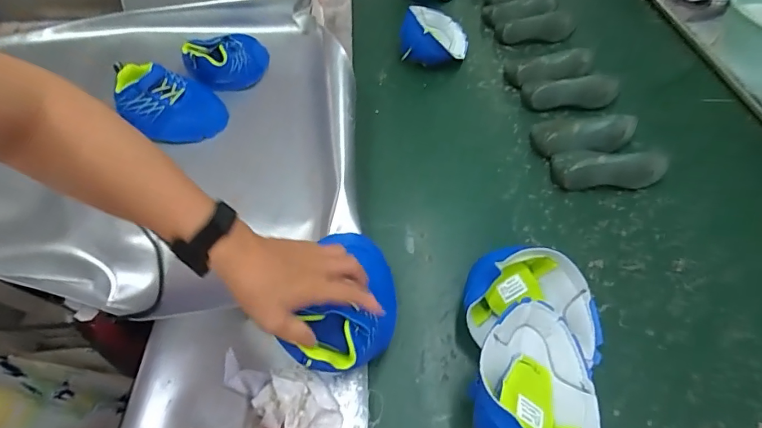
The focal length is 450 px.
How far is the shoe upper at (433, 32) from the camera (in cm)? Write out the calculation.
Edges: (399, 37), (466, 37)
Real size ≈ 14.5 cm
Size in the image = 466 - 399 = 67 px
Depth = focal length × real size / size in the image = 450 × 14.5 / 67 = 97.4 cm
